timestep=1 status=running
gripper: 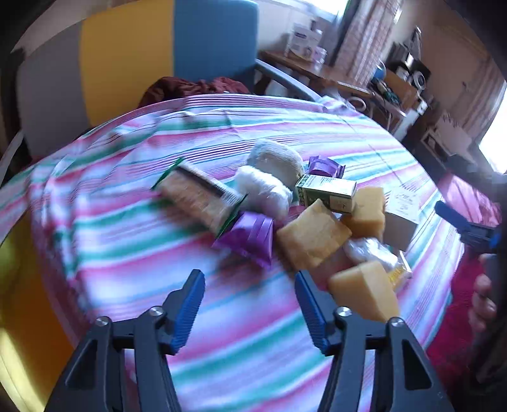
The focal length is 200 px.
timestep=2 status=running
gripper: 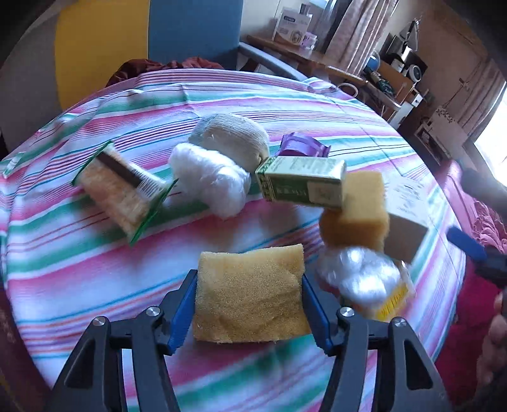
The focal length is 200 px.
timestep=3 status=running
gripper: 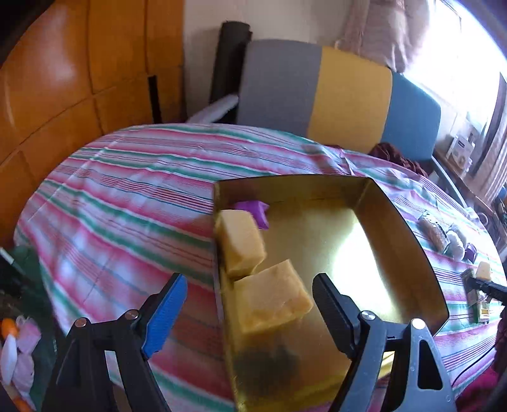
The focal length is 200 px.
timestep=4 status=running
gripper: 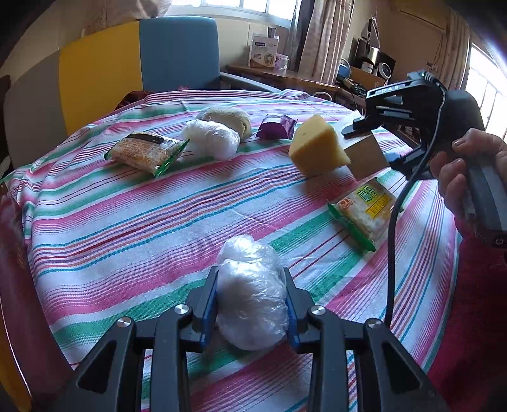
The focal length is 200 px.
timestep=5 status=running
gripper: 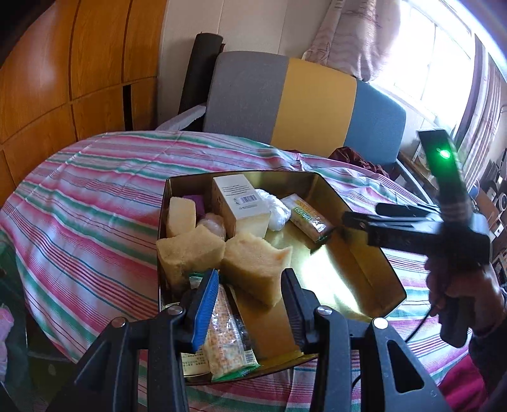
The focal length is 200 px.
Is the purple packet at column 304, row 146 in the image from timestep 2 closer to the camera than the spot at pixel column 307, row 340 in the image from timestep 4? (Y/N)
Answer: N
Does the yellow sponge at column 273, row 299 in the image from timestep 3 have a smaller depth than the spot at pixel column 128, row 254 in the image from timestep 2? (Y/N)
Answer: N
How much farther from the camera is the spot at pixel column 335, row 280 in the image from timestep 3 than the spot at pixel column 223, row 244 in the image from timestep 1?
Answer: 41 mm
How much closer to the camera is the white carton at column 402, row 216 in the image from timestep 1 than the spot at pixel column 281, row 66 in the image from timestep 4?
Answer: 856 mm
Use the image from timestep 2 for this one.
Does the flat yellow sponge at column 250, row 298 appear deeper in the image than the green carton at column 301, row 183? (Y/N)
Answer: N
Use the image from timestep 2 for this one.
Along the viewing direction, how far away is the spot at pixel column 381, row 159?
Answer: 290 mm
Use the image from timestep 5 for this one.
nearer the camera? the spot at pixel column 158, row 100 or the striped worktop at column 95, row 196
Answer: The striped worktop at column 95, row 196
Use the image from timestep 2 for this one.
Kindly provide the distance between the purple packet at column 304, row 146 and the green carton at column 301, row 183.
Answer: 71 mm
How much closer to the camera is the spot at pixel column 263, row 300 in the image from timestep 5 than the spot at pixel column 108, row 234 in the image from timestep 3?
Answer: 54 mm
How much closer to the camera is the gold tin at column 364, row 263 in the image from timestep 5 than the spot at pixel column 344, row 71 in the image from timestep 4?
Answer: 1034 mm
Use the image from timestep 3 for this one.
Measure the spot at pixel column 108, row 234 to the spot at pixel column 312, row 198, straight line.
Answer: 345 mm
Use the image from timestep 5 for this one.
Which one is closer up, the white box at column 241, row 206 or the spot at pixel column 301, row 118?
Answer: The white box at column 241, row 206
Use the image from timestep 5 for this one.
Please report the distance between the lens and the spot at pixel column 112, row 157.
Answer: 409 mm
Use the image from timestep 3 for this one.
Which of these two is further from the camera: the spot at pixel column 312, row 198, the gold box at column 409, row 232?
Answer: The spot at pixel column 312, row 198
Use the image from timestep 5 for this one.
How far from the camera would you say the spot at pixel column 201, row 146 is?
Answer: 474 mm
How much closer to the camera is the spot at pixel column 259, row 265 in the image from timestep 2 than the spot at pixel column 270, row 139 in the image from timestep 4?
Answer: 157 mm
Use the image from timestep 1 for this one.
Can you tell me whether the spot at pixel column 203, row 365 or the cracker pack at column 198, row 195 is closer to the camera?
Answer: The spot at pixel column 203, row 365
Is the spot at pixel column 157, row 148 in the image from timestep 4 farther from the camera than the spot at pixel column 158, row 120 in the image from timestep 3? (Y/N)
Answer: N
